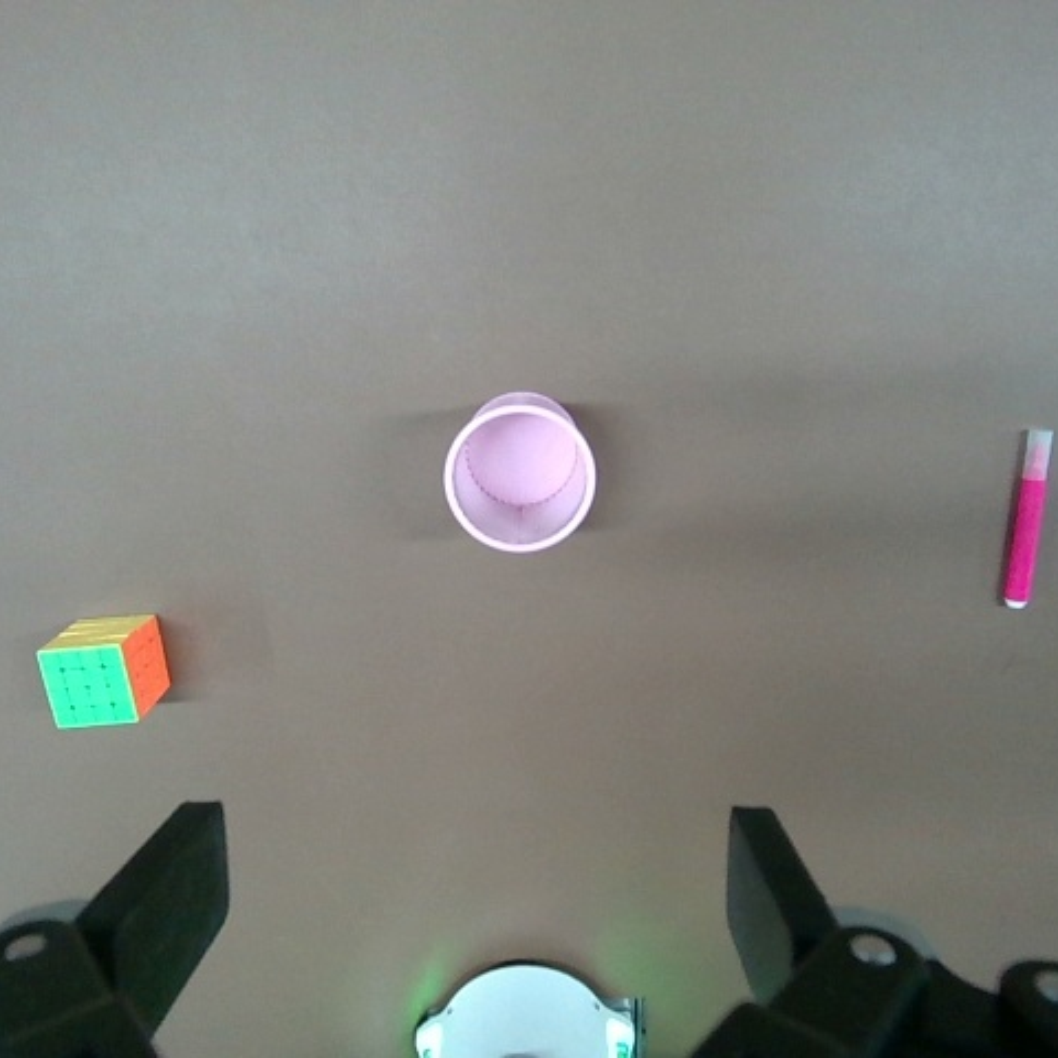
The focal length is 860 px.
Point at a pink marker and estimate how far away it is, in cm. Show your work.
Location: (1037, 439)
Edges: (1015, 607), (1040, 431)
Span in pixels = √((1040 - 1015)² + (607 - 431)²) = 178 px
True span ≈ 13.0 cm
Distance from the camera = focal length · true span / span in pixels = 860 · 13.0 / 178 = 62.8 cm
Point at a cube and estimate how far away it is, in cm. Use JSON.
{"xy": [106, 677], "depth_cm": 58.5}
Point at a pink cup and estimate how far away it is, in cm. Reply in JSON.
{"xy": [521, 474], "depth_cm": 59.7}
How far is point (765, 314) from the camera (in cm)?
57.7
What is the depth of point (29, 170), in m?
0.551
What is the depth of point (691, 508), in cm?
61.4
